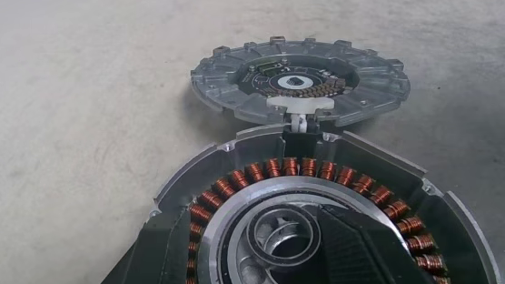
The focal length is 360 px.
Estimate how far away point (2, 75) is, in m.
0.202
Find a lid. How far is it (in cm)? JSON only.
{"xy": [278, 81], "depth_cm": 15.4}
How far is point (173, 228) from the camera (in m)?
0.082
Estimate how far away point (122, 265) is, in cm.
7.1
